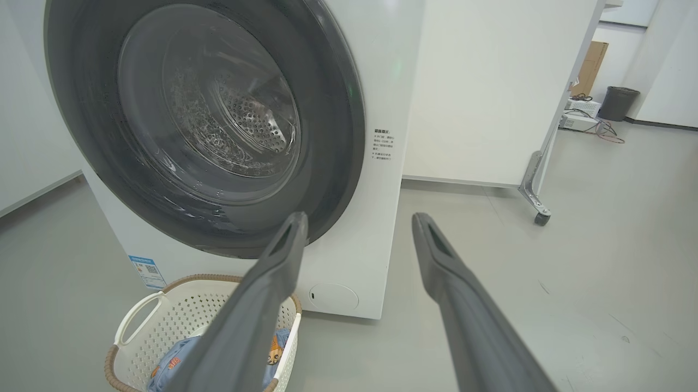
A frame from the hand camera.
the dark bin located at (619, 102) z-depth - 2.257 metres
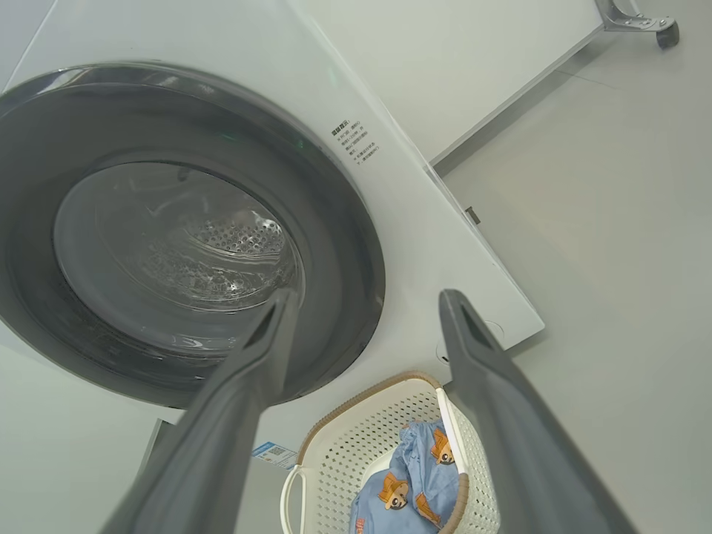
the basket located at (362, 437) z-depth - 0.589 metres
